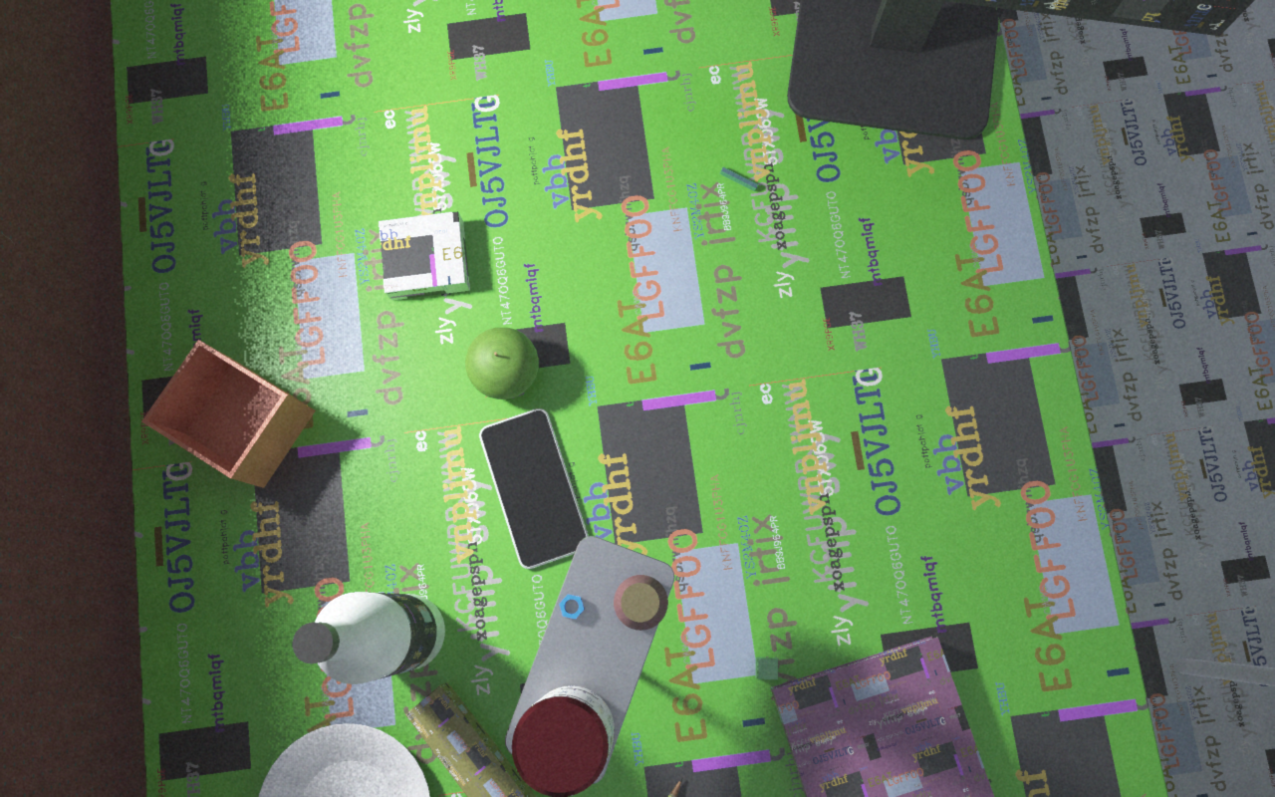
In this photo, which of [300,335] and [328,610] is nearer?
[328,610]

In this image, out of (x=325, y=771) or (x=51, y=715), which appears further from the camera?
(x=325, y=771)

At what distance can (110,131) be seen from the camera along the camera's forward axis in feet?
4.10

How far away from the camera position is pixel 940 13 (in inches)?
46.85

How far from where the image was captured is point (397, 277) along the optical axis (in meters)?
1.12

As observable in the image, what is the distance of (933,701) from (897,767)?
71 millimetres

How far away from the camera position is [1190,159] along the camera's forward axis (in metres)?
2.14

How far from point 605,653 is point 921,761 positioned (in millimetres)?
341

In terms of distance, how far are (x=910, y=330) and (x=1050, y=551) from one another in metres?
0.27

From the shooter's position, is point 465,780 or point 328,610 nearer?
point 328,610

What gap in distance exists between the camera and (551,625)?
93.7cm

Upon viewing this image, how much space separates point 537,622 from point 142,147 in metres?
0.68

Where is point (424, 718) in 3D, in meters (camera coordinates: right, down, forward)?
(-0.205, 0.309, 1.033)

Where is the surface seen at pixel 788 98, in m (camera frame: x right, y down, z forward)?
(0.166, -0.330, 1.177)

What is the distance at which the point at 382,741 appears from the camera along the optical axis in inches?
41.34

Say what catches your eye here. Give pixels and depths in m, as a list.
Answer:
- can [563,741]: 0.813 m

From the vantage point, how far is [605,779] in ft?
3.46

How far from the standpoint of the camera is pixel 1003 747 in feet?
3.45
